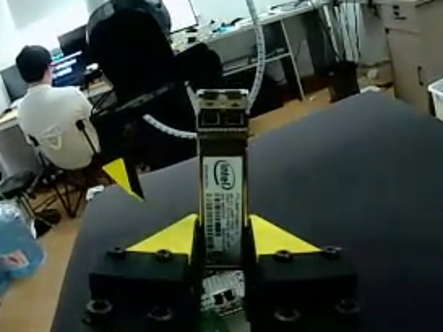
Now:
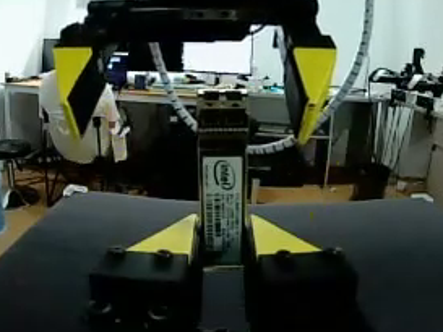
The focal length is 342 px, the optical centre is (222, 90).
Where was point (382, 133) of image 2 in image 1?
[336, 32]
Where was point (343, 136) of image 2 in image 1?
[302, 47]
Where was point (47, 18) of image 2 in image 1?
out of view
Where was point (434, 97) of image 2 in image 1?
out of view
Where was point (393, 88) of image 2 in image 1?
out of view
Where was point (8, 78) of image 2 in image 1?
out of view
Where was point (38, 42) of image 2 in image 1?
out of view
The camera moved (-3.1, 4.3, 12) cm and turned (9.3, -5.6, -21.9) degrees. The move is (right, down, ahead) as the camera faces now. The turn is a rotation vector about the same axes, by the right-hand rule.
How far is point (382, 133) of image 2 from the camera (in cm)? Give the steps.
Match in image 1: (336, 32)
Lens distortion: too large to triangulate
Estimated depth ≈ 251.0 cm
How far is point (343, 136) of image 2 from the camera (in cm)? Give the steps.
Match in image 1: (302, 47)
Lens distortion: too large to triangulate
Estimated depth ≈ 274.5 cm
